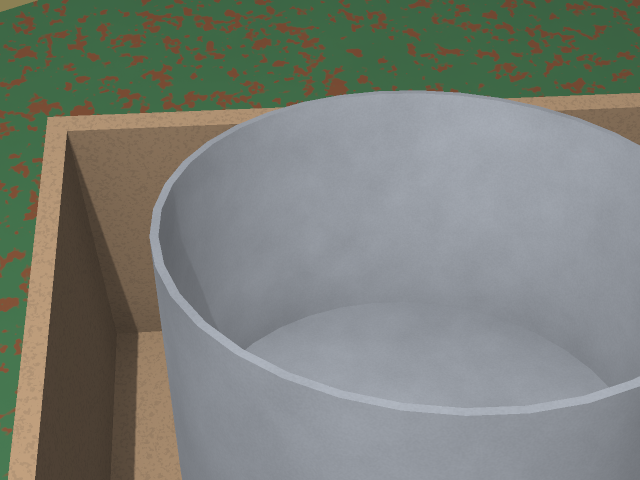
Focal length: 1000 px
- Can you tell how far the surface at <133, 460> is from the camera?
- 52.8 centimeters
- Can you tell how far the surface at <613, 359> is from the camera?
- 43.6 centimeters
- Can you tell how far the surface at <196, 222> is from the camera?
- 39.6 centimeters
